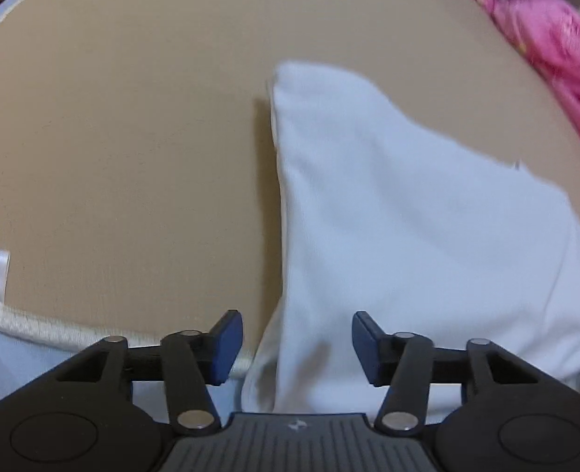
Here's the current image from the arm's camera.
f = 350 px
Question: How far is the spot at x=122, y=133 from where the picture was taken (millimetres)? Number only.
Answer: 231

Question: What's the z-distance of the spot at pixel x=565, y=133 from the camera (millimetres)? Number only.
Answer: 749

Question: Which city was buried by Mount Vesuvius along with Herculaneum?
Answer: Pompeii was buried by the eruption in AD 79.

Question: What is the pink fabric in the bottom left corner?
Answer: The pink fabric is at the top right.

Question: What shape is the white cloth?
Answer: It has an irregular, elongated shape with soft, rounded edges.

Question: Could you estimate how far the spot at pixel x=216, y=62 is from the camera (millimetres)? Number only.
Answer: 303

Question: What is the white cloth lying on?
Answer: On a tan surface

